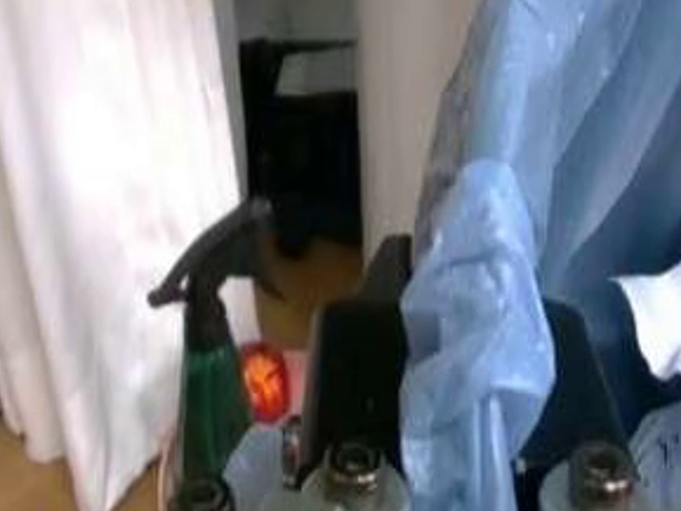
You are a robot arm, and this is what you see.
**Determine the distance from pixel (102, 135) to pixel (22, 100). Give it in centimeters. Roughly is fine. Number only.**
6

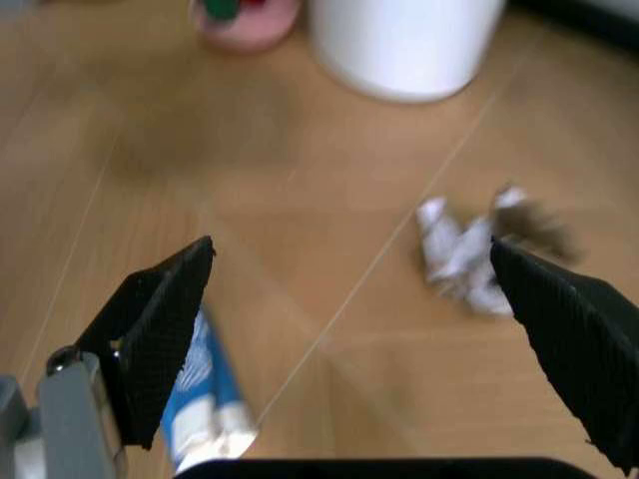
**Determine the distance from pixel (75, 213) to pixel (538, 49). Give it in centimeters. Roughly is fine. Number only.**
82

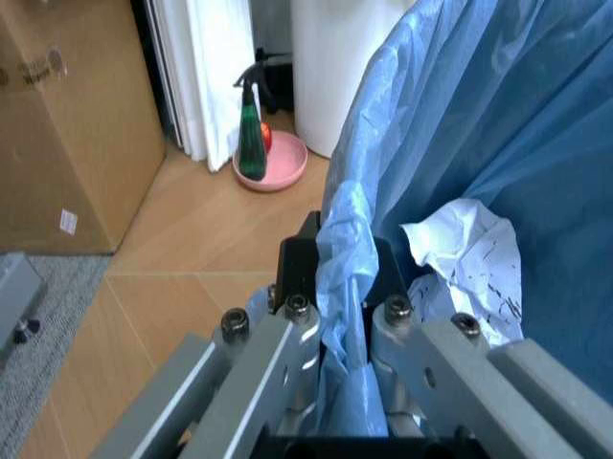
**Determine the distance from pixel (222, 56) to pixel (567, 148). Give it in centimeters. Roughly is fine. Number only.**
75

